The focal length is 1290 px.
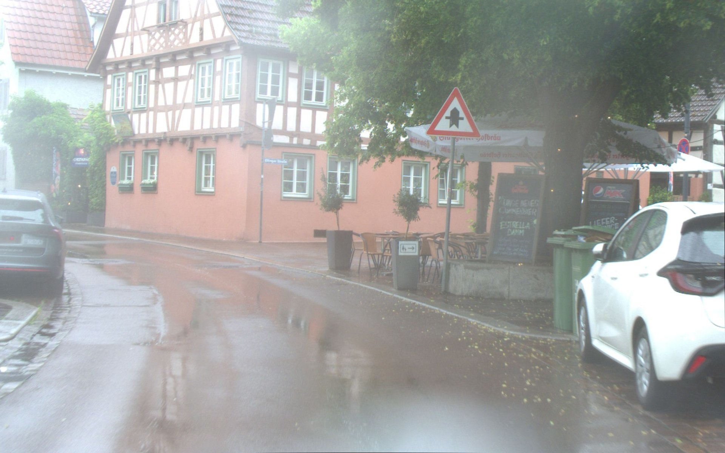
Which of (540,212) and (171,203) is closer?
(540,212)

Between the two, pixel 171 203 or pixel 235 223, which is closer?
pixel 235 223

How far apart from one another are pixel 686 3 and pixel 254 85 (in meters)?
23.7

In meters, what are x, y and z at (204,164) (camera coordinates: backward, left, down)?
(-37.89, 4.54, -1.66)

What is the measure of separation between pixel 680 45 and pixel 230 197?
22.7 metres

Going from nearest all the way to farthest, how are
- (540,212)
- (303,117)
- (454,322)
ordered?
(454,322), (540,212), (303,117)

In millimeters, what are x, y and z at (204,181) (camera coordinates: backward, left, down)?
(-37901, 4551, -1172)

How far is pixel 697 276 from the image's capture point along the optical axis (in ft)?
28.9

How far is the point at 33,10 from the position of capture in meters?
50.1

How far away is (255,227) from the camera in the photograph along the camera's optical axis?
35.5 m

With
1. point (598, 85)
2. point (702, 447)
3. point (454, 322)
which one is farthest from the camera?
point (598, 85)

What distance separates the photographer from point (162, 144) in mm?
40098

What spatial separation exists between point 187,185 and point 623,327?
29372 mm

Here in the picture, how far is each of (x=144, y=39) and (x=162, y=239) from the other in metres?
9.01

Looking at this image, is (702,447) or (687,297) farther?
(687,297)

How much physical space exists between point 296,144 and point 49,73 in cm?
1690

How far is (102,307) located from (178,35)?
2305cm

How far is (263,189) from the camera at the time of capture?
3561 cm

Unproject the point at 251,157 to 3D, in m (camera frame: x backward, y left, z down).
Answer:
(-35.83, 3.00, -1.76)

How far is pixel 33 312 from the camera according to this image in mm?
17282

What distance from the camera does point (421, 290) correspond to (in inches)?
768

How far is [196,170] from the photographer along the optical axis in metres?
38.3

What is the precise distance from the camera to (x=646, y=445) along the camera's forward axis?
27.8ft
